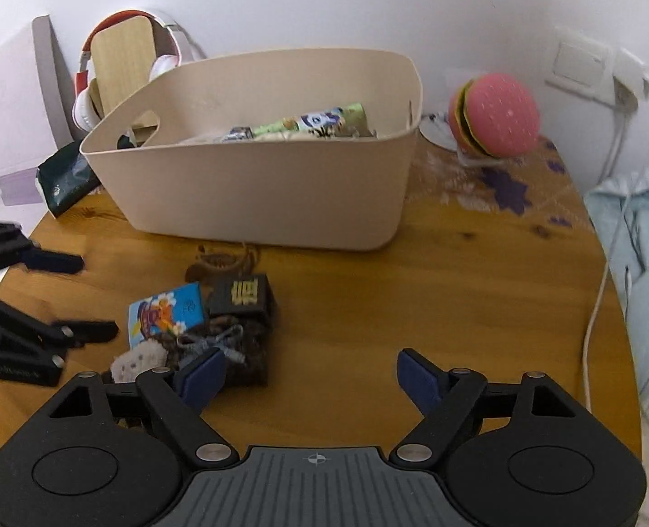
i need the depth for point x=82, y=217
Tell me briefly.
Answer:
34.3 centimetres or so.
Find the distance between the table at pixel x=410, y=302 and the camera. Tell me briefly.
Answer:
I'd say 26.2 centimetres.
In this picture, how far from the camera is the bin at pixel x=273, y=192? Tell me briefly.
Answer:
22.6 centimetres, roughly.
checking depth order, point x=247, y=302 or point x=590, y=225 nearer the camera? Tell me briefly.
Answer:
Point x=247, y=302, by the look of it.
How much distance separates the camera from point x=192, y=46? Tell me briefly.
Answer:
Roughly 36.4 centimetres from the viewpoint.
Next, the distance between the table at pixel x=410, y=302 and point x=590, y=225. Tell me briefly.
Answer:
They're about 25.8 centimetres apart.
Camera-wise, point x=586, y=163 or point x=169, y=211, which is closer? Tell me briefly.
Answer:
I'd say point x=169, y=211.
